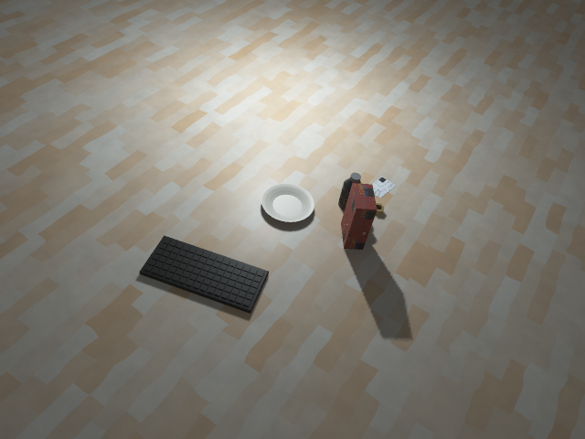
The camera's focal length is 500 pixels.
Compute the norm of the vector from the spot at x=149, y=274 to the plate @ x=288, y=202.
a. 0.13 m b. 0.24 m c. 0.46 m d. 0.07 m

c.

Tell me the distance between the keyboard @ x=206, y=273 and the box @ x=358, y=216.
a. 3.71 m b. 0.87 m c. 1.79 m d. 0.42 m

d.

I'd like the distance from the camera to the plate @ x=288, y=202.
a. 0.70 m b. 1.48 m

b.

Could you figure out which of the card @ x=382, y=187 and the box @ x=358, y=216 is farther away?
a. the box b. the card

b.

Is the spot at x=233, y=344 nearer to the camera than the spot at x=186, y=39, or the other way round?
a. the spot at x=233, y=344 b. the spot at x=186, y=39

a.

